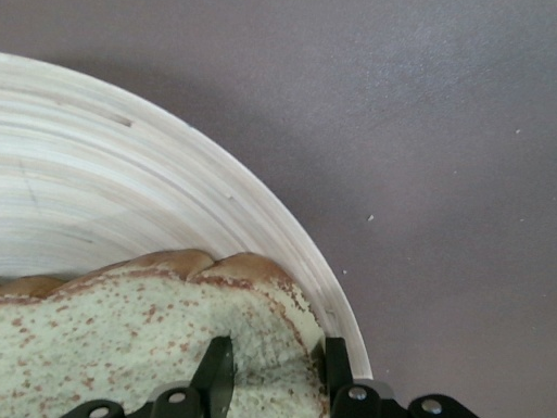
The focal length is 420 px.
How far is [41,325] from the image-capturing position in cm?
16.2

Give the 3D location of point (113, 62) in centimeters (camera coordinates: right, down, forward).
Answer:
(-7.2, -6.5, 18.8)

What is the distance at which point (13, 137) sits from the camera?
0.513ft

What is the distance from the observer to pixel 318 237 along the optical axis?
20.1 centimetres

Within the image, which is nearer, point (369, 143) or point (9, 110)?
point (9, 110)

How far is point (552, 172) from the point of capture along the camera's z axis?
20.1 cm

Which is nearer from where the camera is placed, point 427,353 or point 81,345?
point 81,345

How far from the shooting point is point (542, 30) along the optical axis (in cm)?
19.2

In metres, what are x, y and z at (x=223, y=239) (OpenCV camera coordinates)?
(-0.021, 0.012, 0.164)

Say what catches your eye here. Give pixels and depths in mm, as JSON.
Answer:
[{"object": "bread", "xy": [86, 325], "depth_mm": 161}]

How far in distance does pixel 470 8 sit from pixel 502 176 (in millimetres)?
81

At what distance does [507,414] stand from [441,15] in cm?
20.7

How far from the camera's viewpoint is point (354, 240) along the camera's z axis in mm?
201

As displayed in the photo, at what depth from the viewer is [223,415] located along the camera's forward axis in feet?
0.48

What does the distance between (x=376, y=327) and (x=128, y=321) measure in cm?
11.6

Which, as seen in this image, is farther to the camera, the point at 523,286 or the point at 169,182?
the point at 523,286

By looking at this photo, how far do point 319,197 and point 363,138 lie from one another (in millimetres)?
34

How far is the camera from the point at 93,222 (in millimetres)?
170
